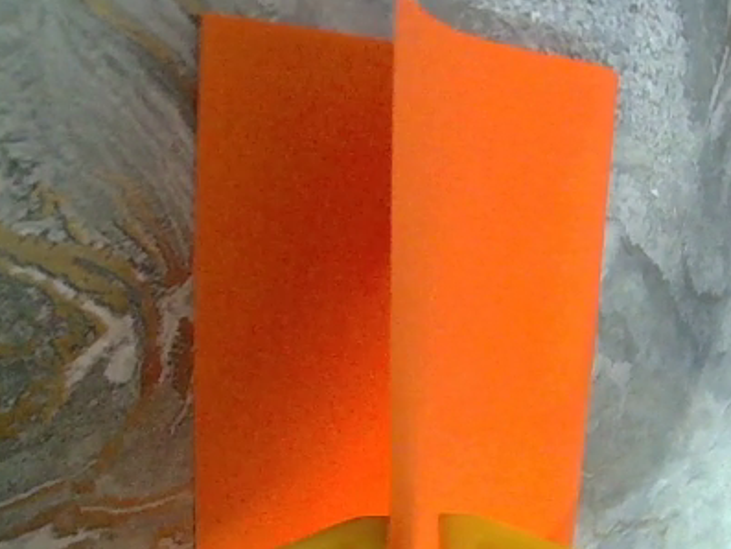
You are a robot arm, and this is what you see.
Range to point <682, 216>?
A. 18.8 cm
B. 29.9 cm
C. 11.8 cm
A
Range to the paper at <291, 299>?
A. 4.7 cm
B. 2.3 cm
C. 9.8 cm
C
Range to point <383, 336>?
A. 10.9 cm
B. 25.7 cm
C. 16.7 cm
A
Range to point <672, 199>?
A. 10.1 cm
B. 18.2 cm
B
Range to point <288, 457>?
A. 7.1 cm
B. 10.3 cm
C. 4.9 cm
B
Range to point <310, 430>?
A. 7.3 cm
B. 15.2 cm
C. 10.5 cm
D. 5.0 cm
C
